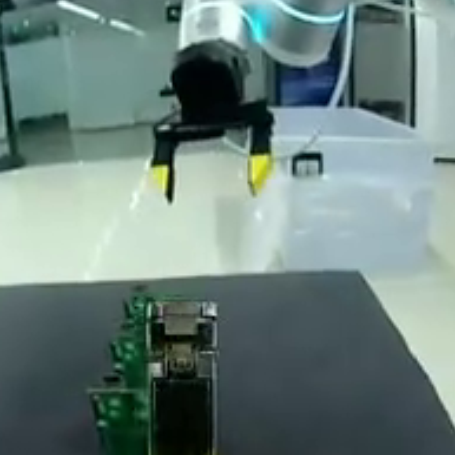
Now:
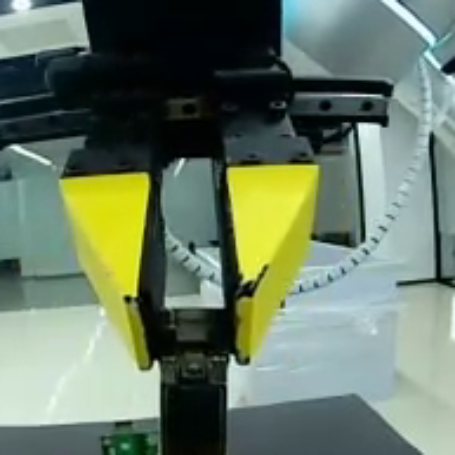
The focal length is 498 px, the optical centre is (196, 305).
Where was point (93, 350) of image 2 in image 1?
[137, 202]
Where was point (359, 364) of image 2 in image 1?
[391, 237]
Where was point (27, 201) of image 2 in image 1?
[73, 56]
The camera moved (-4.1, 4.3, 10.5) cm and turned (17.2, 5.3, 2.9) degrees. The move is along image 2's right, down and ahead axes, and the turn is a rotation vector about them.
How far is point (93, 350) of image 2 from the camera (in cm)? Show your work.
Same point in image 1: (137, 202)
Lens distortion: small
Without the rotation = (137, 202) rotated by (-17.2, -5.3, -2.9) degrees = (89, 357)
Shift in y = 357 − 350 = 7 px, too small to triangulate
Depth by eye ≈ 388.5 cm
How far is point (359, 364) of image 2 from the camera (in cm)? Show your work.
Same point in image 1: (391, 237)
Lens distortion: too large to triangulate
Depth by eye ≈ 243.4 cm
